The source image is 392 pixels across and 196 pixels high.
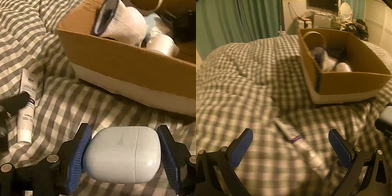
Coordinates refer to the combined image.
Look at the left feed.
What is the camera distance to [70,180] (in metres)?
0.074

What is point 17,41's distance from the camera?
253mm

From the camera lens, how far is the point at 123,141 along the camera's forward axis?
3.76 inches

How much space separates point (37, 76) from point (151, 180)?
229 millimetres

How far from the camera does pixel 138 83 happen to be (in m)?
0.166

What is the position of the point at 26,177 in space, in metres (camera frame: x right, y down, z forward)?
(-0.039, 0.042, 0.073)

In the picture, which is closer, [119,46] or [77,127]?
[119,46]

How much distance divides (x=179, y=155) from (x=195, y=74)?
0.073m

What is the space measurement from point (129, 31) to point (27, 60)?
0.573ft

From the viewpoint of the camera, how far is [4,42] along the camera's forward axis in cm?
23.5

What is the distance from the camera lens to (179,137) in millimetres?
155

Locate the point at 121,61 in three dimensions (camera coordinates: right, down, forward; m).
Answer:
(0.022, -0.034, 0.150)

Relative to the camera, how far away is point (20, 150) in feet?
0.619

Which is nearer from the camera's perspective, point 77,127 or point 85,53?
point 85,53

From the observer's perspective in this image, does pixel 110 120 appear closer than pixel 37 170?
No

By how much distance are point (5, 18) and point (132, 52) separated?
0.967 ft

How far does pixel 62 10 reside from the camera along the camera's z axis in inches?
13.78
